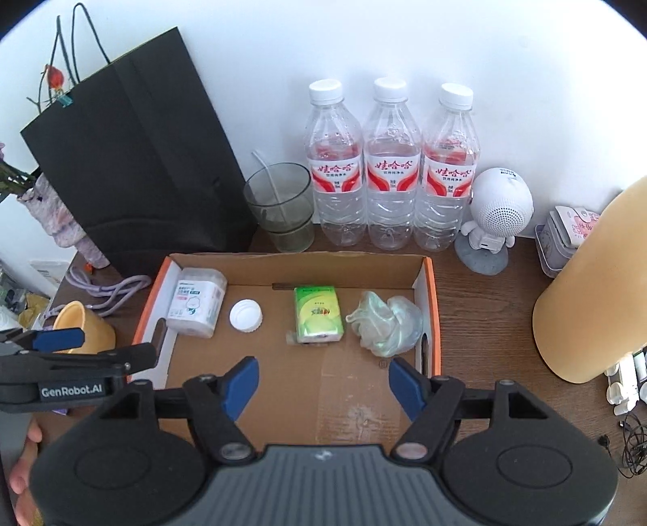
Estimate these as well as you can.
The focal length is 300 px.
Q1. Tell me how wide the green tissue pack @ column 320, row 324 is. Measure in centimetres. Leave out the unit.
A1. 5.1

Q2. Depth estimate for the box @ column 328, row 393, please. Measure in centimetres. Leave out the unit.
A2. 32.0

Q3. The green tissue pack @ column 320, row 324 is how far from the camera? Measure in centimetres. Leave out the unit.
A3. 33.6

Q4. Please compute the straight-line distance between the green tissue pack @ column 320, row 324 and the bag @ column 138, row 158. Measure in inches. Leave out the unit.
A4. 10.5

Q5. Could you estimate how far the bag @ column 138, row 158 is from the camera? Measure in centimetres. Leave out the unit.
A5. 23.5

